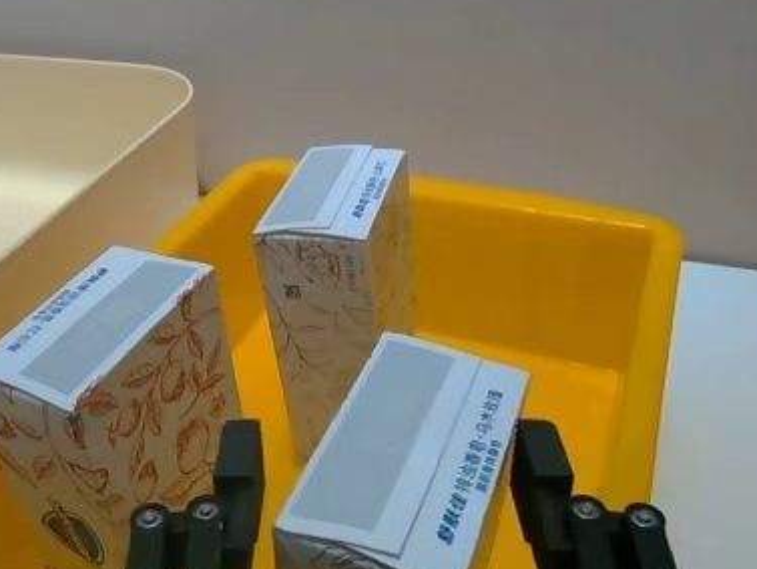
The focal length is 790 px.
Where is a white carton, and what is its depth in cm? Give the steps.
Position in the image: (386, 525)
Edge pixels: (306, 469), (495, 518)
Apparent size = sqrt((495 - 306)^2 + (518 - 469)^2) = 195 px
Real size: about 3.7 cm
Distance = focal length * real size / apparent size = 790 * 3.7 / 195 = 15.0 cm
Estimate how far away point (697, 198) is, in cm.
37.9
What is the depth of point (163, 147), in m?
0.368
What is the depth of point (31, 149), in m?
0.471
